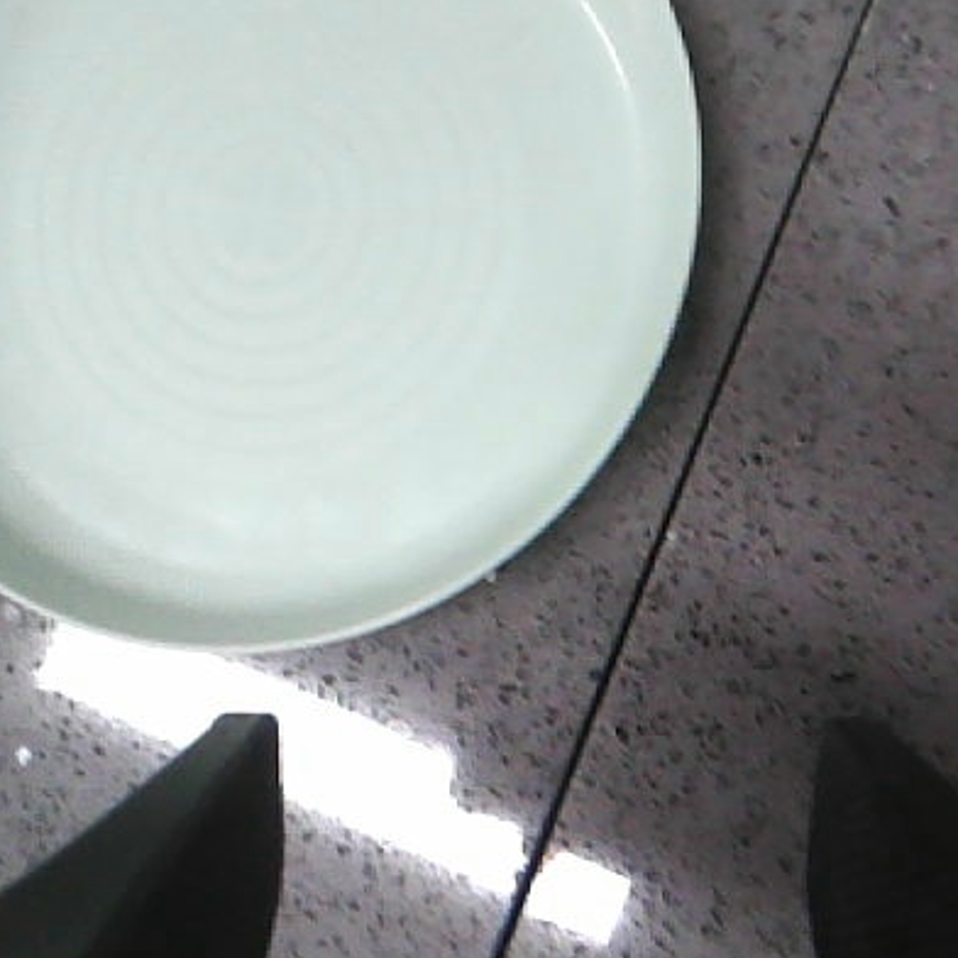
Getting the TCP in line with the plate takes 6.5 cm left and 2.2 cm up.
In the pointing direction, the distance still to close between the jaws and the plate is 15.9 cm.
